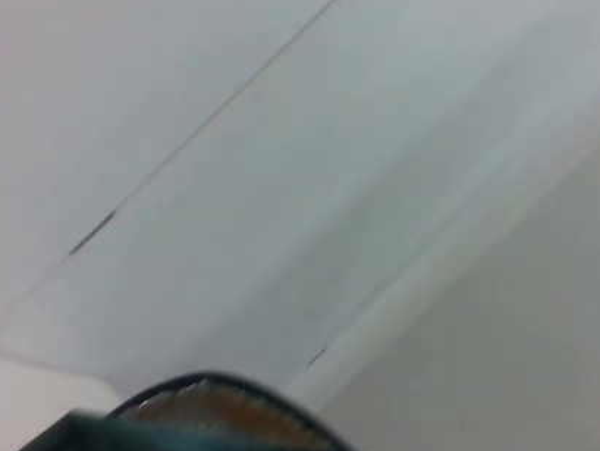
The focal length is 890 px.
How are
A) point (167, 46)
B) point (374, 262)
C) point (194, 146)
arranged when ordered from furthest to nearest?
point (374, 262) > point (194, 146) > point (167, 46)

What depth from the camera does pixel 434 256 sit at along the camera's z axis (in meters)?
1.356

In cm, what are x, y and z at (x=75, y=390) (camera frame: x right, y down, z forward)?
(-19.6, 14.4, 78.9)

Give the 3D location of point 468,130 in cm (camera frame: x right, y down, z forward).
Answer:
(19.5, -11.0, 103.3)

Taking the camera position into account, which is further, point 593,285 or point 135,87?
point 593,285

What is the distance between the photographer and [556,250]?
1535 millimetres

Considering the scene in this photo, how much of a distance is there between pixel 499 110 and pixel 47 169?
2.097 ft

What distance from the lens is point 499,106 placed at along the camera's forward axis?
1044 mm

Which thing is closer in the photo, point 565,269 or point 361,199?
point 361,199

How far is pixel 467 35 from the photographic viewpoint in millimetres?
839

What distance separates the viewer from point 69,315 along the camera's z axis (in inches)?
28.34

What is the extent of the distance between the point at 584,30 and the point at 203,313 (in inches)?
21.66

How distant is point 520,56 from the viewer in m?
0.970

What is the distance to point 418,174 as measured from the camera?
3.367 feet

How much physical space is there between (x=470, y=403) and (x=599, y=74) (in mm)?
605

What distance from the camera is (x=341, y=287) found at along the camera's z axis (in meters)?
1.137

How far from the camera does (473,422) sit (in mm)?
1515

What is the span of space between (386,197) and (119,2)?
1.833 feet

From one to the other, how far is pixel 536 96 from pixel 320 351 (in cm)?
46.9

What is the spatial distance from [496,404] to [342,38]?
0.990 meters

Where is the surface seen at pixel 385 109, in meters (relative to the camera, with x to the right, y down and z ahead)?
(0.079, -0.108, 0.834)

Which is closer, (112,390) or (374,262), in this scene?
(112,390)

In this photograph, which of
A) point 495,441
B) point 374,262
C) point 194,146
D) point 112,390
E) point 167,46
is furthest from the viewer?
point 495,441
